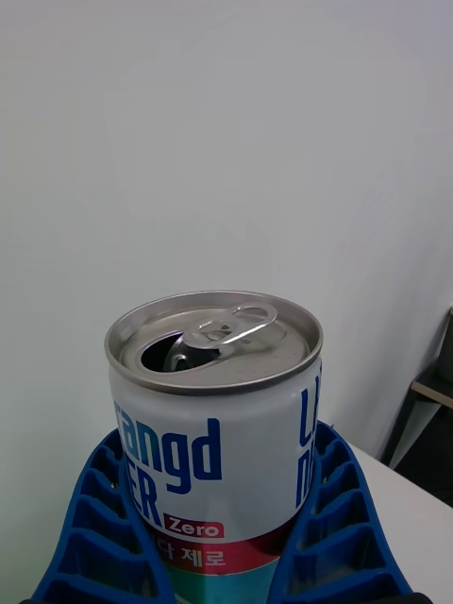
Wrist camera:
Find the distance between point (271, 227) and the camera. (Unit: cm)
about 36.9 centimeters
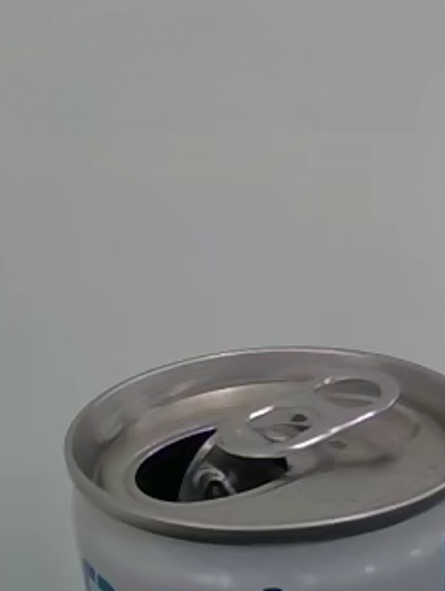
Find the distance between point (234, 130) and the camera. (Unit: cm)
about 25.5 centimeters
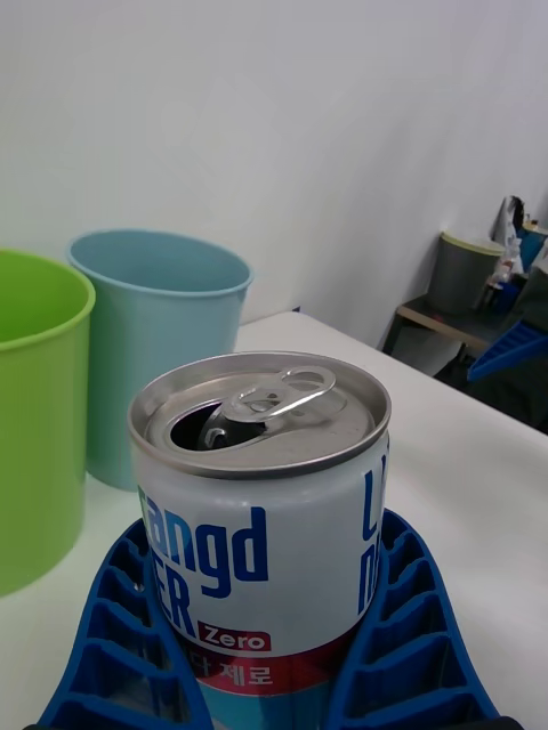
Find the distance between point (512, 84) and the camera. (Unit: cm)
about 133.3 centimeters
